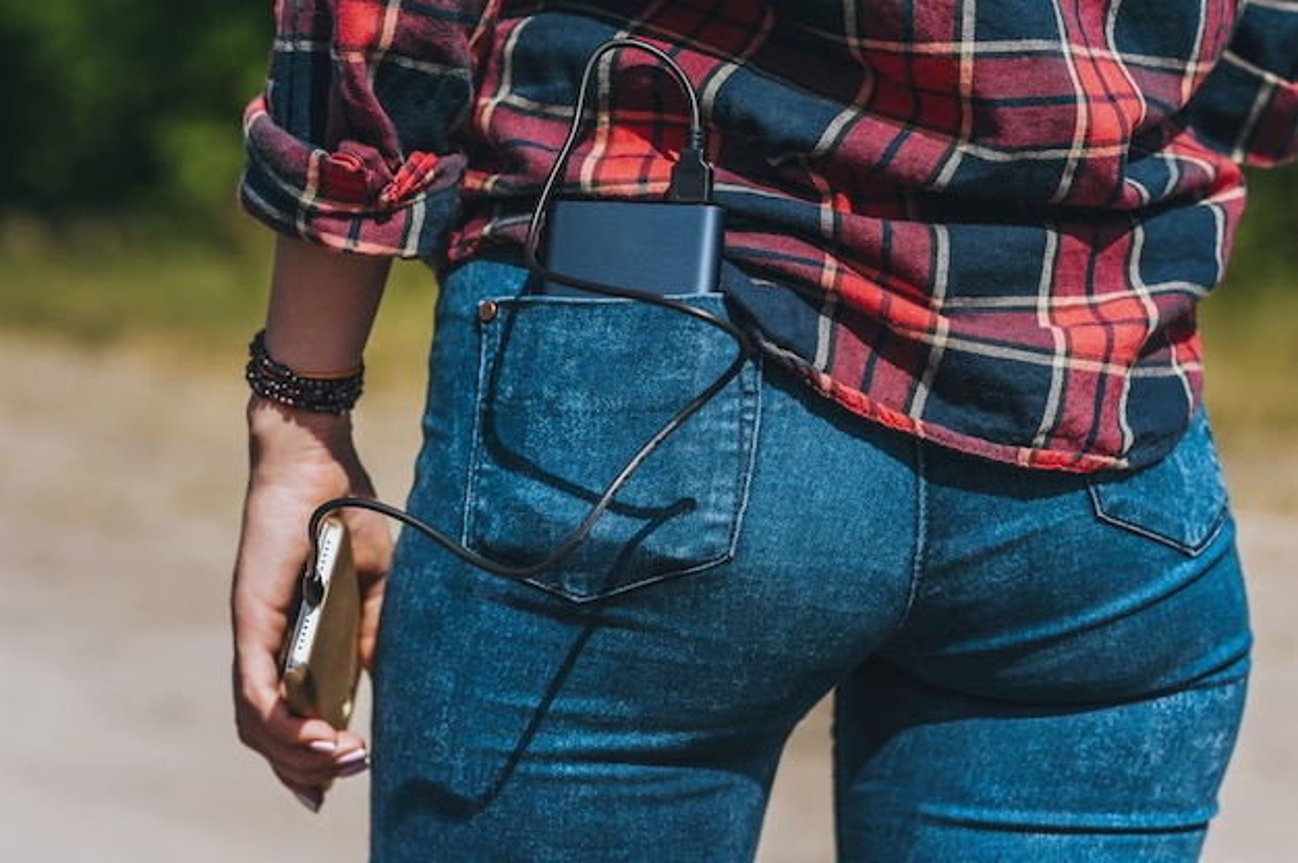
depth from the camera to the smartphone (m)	1.28
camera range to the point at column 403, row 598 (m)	1.23
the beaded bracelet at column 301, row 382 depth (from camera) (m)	1.28
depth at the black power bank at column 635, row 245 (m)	1.20
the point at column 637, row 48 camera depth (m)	1.19
